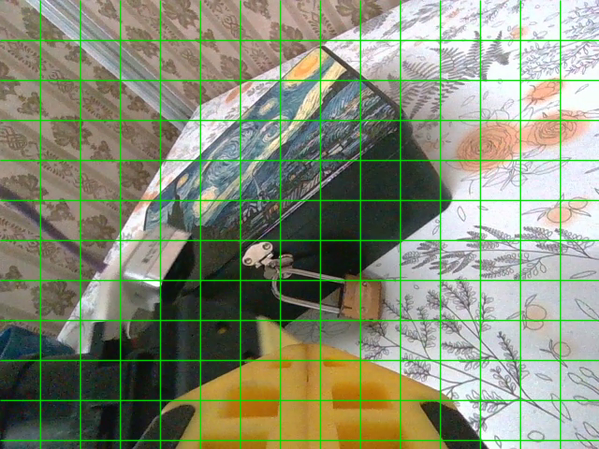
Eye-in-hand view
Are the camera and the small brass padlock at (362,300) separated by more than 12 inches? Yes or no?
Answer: No
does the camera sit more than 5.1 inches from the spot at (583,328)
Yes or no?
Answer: Yes
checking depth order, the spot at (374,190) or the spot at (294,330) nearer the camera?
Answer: spot at (374,190)
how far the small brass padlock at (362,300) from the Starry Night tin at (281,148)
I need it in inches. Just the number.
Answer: 4.8
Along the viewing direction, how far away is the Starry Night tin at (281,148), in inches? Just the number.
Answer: 10.6
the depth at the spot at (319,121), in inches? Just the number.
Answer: 10.1
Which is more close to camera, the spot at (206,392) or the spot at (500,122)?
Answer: spot at (206,392)
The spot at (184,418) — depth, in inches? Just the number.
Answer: 2.4
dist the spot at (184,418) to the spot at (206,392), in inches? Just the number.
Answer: 0.3
